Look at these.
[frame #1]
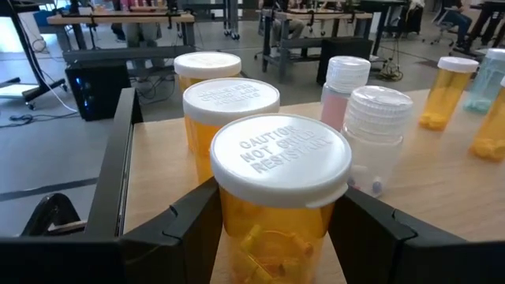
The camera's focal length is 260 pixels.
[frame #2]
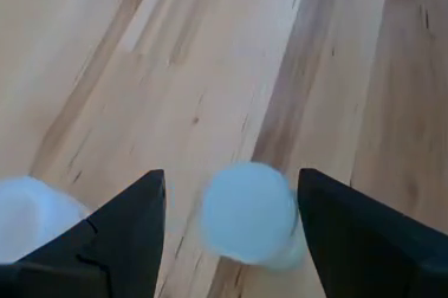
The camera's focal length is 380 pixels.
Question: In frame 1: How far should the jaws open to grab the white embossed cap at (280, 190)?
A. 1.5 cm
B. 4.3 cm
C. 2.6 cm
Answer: B.

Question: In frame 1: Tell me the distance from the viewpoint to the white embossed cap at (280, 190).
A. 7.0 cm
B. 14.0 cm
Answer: A.

